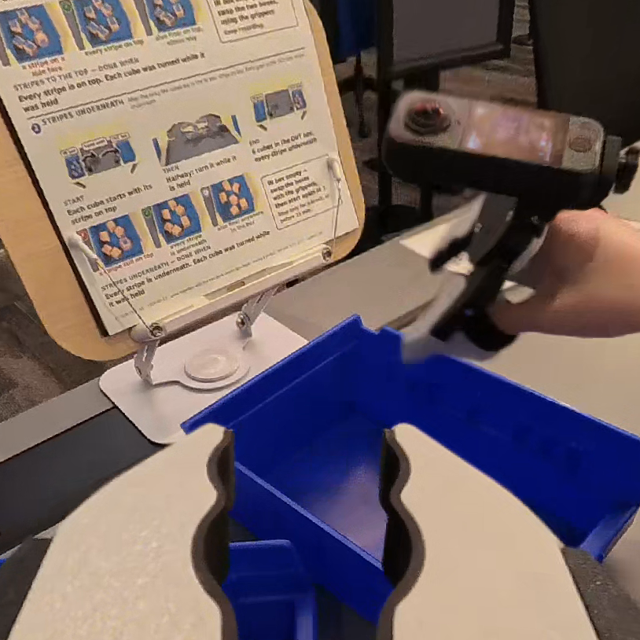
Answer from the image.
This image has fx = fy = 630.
Check whether the distance from the camera to the wooden stand at (4, 204) is below 890 mm.
yes
Check whether the distance from the camera to the spot at pixel (302, 439) is below 950 mm.
yes
Check whether the distance from the camera to the spot at pixel (86, 210) is below 800 mm.
yes
Check whether the distance from the camera to the spot at pixel (628, 71) is below 2600 mm.
yes
Check whether the distance from the camera to the spot at pixel (351, 49) is below 5700 mm.
yes
